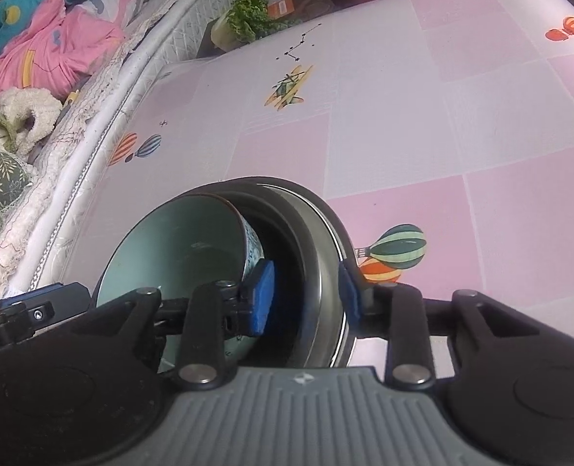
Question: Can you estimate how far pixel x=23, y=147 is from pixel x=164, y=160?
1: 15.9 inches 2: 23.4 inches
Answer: 1

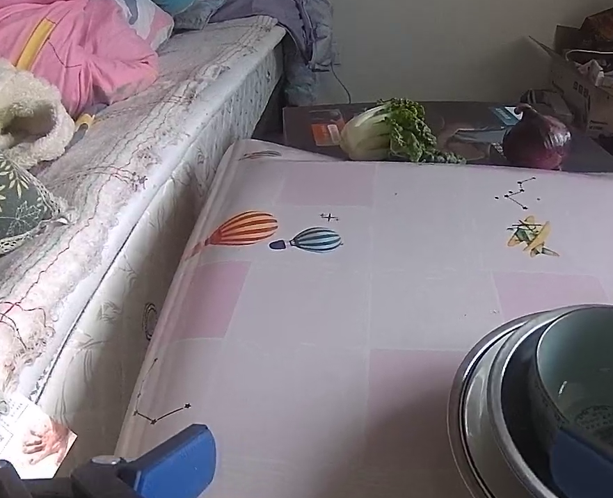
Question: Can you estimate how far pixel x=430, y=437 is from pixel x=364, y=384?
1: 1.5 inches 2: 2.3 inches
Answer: 2

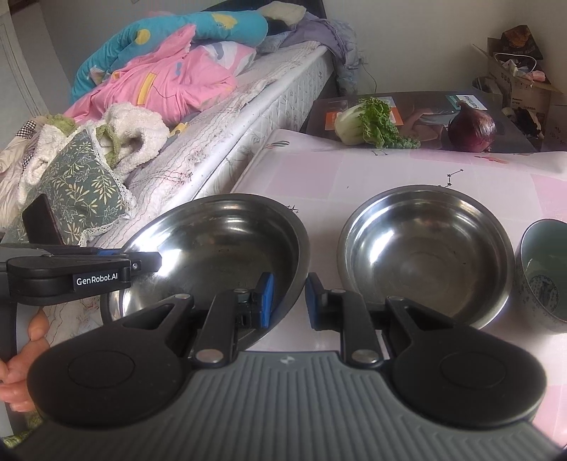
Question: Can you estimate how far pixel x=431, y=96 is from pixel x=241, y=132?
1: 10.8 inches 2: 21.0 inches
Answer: 2

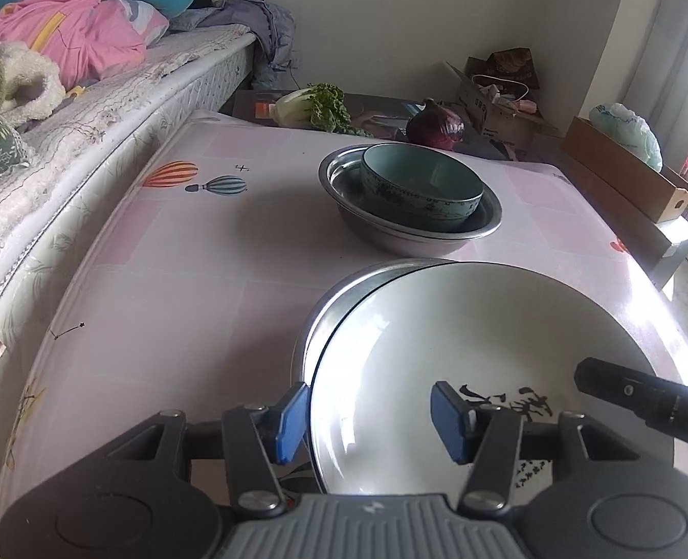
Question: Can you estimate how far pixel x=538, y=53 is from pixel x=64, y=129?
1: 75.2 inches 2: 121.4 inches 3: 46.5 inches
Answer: 1

